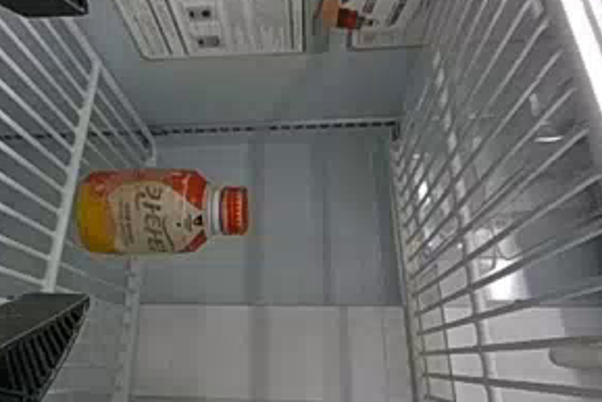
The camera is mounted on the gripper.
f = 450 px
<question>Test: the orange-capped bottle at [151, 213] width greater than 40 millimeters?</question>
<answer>yep</answer>
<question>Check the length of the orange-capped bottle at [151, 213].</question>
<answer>Roughly 5.2 inches at its longest.</answer>
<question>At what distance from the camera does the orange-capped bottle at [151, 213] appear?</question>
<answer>13.0 inches or so.</answer>
